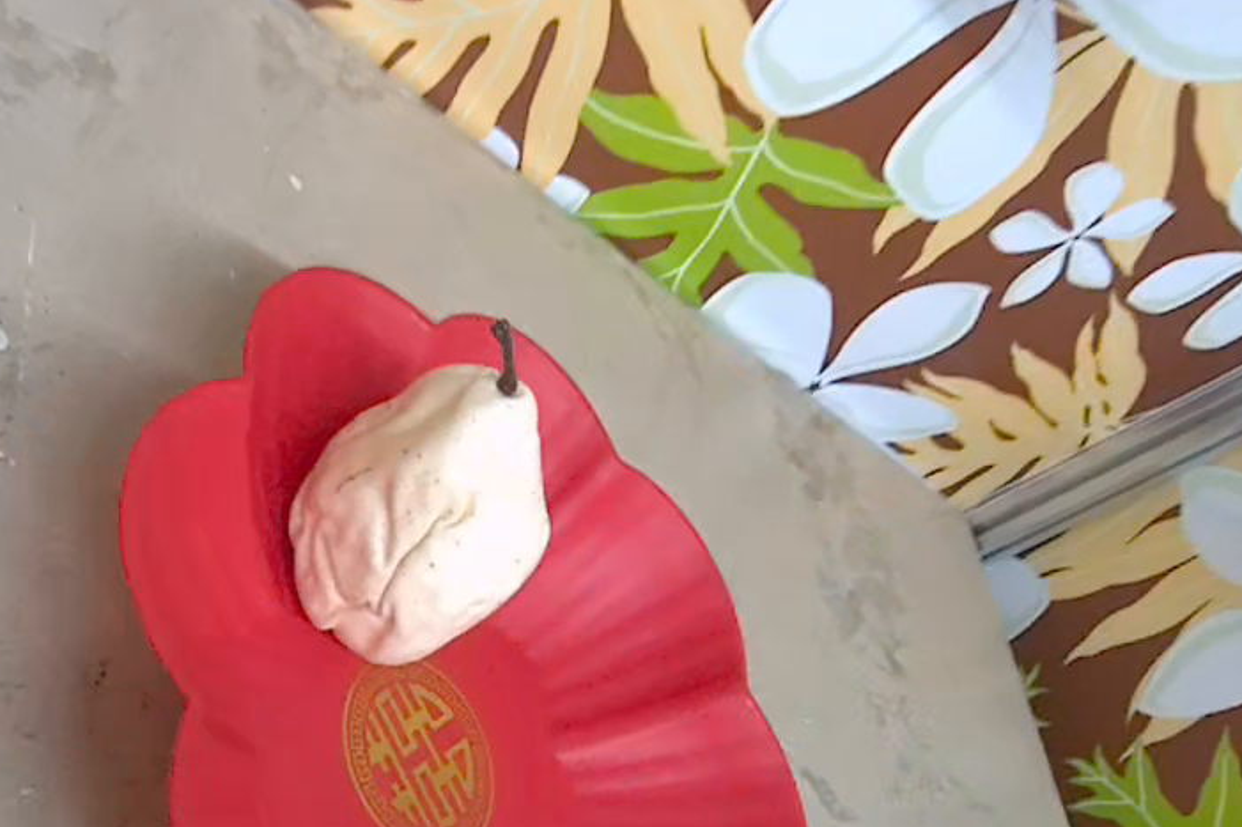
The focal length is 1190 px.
Would the beige pear mostly fit inside a crop of the image's left half?
Yes.
Going by the picture, should the beige pear be shifted right or left to make it more off-centre?
Left.
